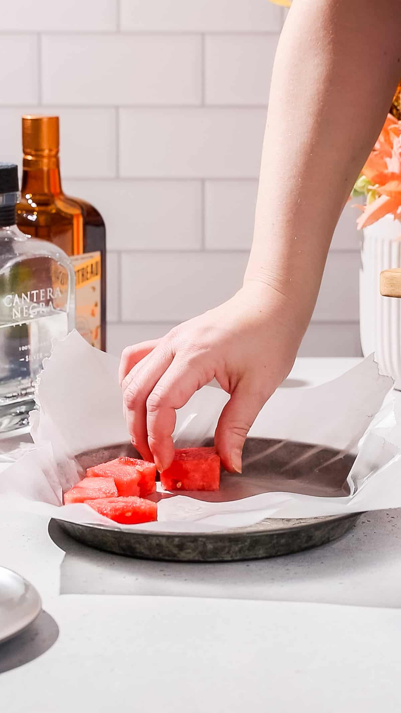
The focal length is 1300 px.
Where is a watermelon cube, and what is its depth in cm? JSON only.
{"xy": [125, 509], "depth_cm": 96.0}
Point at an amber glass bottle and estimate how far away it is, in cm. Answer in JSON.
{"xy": [63, 222], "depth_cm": 135.4}
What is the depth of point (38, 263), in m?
1.25
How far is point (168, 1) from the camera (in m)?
1.80
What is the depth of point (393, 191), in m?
1.27
